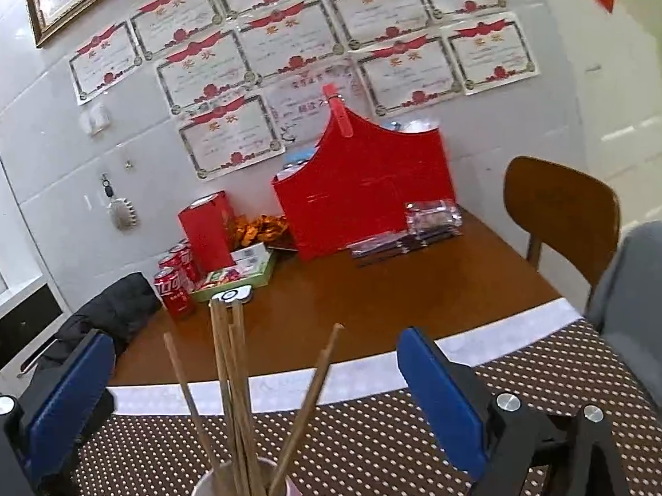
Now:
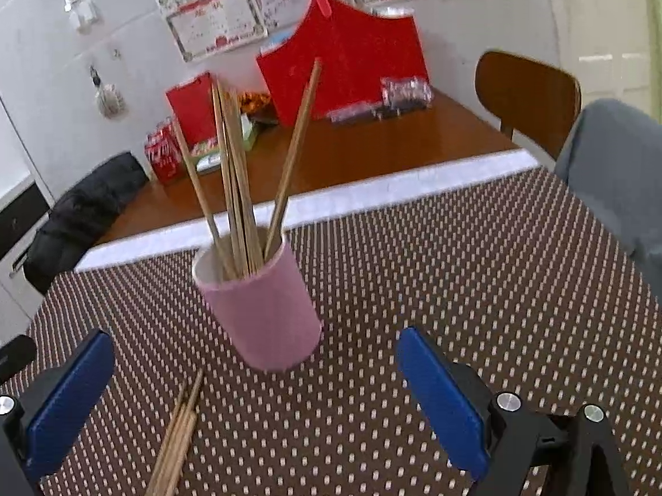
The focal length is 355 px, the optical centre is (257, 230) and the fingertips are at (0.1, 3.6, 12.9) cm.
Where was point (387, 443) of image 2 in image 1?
out of view
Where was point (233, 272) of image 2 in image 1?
out of view
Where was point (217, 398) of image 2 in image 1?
out of view
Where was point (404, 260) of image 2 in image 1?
[423, 467]
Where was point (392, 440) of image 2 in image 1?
out of view
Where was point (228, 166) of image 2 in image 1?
[229, 408]
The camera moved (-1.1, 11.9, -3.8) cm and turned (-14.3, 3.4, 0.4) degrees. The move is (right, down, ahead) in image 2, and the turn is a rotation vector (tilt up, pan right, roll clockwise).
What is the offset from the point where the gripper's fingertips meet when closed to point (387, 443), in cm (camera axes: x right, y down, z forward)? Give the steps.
Match in image 1: out of view, so can't triangulate
Depth by eye ~ 20.6 cm
Right of the camera ~ 9.3 cm
Down from the camera ~ 15.1 cm
Offset = (right, down, depth) - fingertips = (9.3, 15.1, 20.6) - (0.1, 3.6, 12.9) = (9.2, 11.5, 7.7) cm
If I closed now, would that point be between the fingertips? no
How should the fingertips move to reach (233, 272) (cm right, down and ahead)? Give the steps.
Match in image 1: out of view, so can't triangulate
Depth by eye ~ 30.2 cm
Right of the camera = (x - centre x) * depth / focal length = (233 - 257) * 30.2 / 355 = -2.0 cm
Down from the camera = (y - centre y) * depth / focal length = (272 - 230) * 30.2 / 355 = 3.6 cm
Offset = (right, down, depth) - fingertips = (-2.0, 3.6, 30.2) - (0.1, 3.6, 12.9) = (-2.1, 0.0, 17.3) cm
If I closed now, would that point be between the fingertips? no
